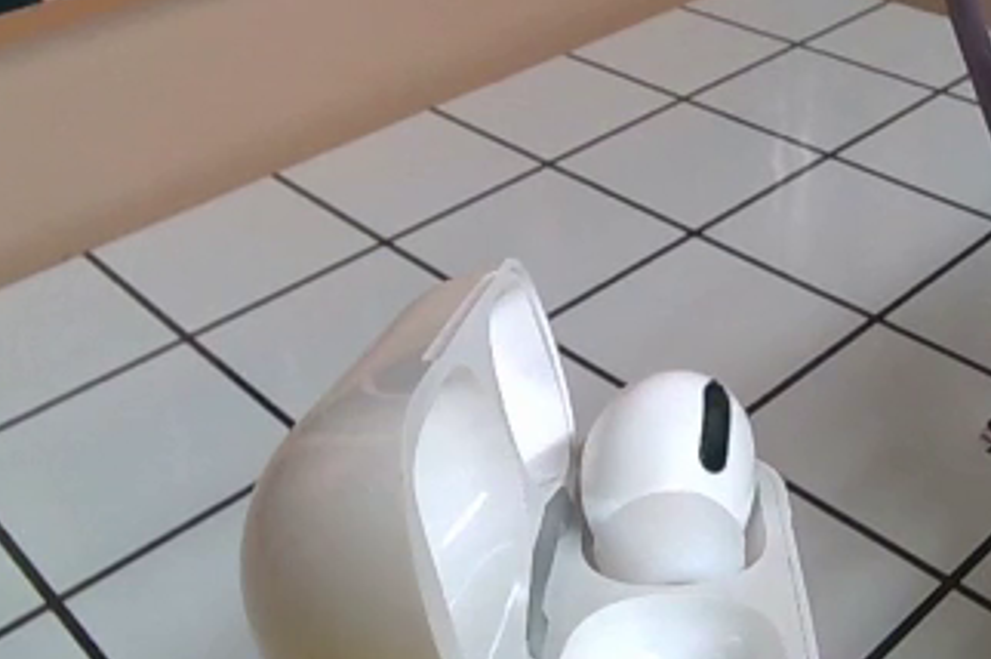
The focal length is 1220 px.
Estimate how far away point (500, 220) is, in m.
0.571
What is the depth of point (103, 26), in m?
0.542
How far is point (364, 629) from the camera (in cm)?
6.5
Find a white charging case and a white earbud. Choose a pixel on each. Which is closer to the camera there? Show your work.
White charging case: at (438, 620), depth ≈ 6.6 cm
White earbud: at (672, 454), depth ≈ 9.9 cm
Compare the depths: 6.6 < 9.9
Closer: white charging case
